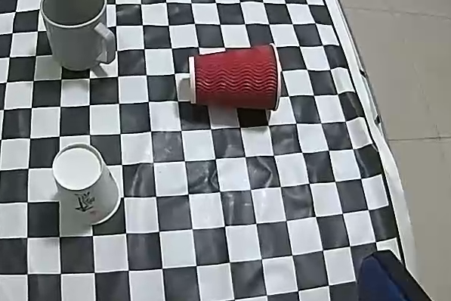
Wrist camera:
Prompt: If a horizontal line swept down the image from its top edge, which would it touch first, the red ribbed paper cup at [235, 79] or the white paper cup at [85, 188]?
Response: the red ribbed paper cup

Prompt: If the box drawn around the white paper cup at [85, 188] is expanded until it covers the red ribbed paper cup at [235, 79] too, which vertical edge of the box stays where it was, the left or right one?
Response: left

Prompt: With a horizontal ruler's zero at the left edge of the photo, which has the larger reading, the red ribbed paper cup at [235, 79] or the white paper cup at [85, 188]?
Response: the red ribbed paper cup

